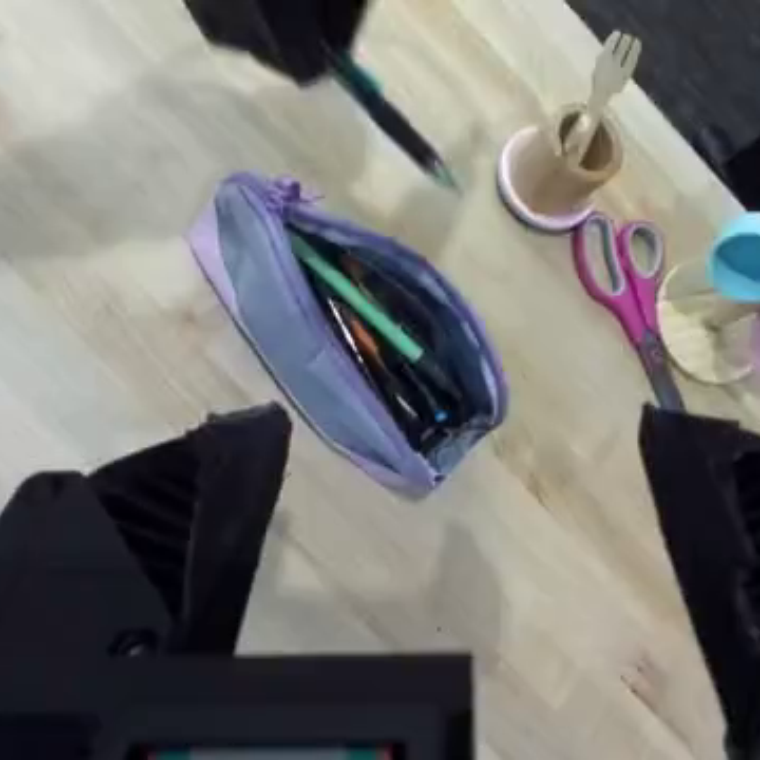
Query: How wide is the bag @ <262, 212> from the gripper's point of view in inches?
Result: About 4.2 inches.
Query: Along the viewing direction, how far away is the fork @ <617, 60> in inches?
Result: About 19.7 inches.
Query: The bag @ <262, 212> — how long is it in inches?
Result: About 8.2 inches.
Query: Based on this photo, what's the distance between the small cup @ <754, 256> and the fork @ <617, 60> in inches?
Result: About 6.2 inches.
